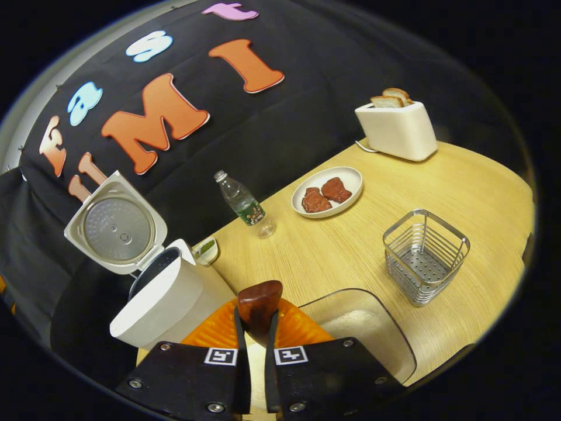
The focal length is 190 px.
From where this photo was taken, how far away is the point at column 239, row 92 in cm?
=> 52
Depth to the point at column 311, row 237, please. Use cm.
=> 43
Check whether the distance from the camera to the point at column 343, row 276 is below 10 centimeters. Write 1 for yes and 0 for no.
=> 0
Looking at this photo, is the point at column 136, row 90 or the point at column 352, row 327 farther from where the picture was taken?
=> point at column 136, row 90
